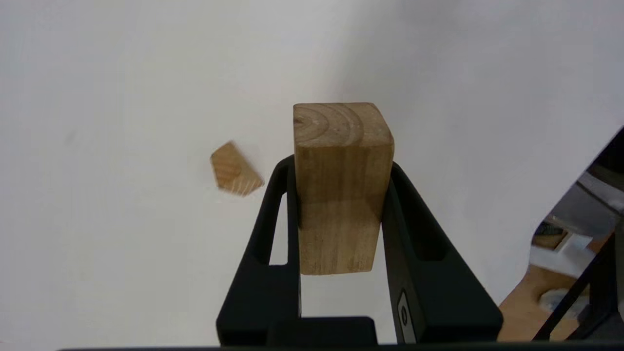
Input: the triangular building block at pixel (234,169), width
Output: about 3.3 cm
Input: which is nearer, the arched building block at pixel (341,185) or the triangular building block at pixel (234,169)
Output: the arched building block
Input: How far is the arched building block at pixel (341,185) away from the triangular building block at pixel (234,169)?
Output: about 17.7 cm
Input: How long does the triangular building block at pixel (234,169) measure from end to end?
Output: about 4.8 cm
